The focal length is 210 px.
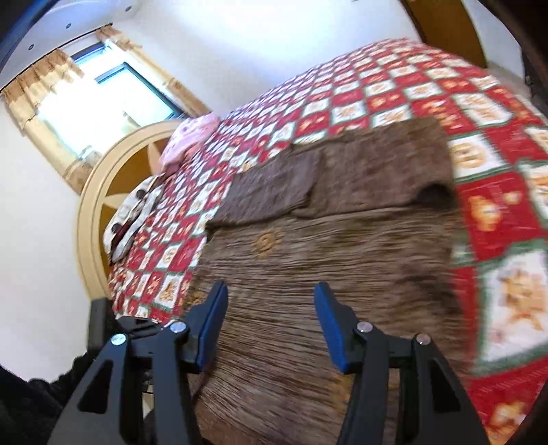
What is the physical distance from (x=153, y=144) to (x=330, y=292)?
188.6cm

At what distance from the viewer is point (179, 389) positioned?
4.5 centimetres

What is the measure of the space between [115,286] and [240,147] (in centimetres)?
91.3

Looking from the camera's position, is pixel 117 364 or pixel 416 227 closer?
pixel 117 364

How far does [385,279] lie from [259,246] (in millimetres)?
186

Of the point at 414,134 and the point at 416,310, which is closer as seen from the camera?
the point at 416,310

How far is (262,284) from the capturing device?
26.5 centimetres

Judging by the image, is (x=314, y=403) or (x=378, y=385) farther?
(x=314, y=403)

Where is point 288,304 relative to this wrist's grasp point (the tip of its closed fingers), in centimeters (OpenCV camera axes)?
(2.2, 4.2, 9.6)

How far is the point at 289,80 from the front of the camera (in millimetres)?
1156

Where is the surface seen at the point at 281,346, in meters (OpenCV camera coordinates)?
(0.014, 0.118, 0.199)

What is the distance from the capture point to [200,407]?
0.192 meters

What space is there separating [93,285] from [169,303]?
3.883 ft

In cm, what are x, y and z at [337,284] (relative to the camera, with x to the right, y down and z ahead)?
(7.0, 5.1, 19.9)

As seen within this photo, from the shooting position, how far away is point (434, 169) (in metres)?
0.173

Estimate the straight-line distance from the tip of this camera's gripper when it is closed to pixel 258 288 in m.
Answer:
0.142

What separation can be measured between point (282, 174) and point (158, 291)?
14.94 inches

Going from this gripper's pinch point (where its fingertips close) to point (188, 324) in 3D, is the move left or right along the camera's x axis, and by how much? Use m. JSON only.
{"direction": "left", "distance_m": 0.035}

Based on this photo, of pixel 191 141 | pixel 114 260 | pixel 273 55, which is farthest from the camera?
pixel 273 55

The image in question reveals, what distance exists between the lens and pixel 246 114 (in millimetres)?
1072

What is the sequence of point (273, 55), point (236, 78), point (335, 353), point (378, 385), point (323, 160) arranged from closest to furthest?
point (378, 385) < point (335, 353) < point (323, 160) < point (273, 55) < point (236, 78)

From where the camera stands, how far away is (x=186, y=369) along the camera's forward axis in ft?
0.199

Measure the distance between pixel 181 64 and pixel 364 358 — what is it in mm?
2884

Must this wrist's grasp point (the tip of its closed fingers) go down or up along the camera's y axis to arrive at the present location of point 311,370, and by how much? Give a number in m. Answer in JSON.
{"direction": "down", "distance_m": 0.090}

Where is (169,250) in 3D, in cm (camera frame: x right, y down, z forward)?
(-27.3, 4.6, 53.8)

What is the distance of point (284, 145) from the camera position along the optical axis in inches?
18.76

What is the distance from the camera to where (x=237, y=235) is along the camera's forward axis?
0.358 metres
